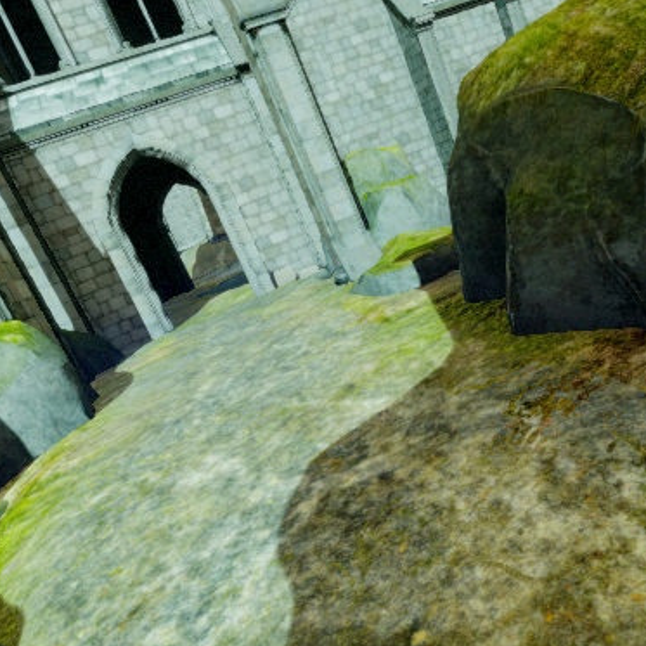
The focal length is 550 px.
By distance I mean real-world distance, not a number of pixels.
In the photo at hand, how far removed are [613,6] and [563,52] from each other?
83 centimetres

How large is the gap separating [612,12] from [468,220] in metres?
2.84

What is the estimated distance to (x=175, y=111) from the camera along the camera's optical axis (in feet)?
49.4

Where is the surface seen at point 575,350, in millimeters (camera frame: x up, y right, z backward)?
(-245, 2279, -4720)

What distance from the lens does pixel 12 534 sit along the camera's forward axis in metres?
6.73

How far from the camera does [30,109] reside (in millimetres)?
14675

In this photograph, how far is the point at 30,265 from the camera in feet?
48.9

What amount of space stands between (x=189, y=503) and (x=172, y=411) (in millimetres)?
3263

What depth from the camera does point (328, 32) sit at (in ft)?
54.4

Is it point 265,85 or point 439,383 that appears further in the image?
point 265,85

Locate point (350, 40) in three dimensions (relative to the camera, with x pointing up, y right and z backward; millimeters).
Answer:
(8772, 897, -16703)

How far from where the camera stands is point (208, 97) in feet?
49.6

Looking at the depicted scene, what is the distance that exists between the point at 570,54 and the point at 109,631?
6552mm

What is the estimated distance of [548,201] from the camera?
5.11 m

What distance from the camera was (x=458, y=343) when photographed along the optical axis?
6110 millimetres

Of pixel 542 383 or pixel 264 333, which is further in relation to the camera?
pixel 264 333

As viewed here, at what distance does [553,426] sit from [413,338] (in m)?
3.20

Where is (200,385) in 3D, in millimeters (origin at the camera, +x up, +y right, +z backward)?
(-940, -1854, -9189)

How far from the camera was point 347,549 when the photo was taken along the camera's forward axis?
3647mm

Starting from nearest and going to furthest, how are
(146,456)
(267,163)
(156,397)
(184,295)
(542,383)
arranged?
(542,383), (146,456), (156,397), (267,163), (184,295)

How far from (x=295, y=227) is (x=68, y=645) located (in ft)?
42.2

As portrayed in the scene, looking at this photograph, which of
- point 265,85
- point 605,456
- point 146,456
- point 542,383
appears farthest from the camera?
point 265,85
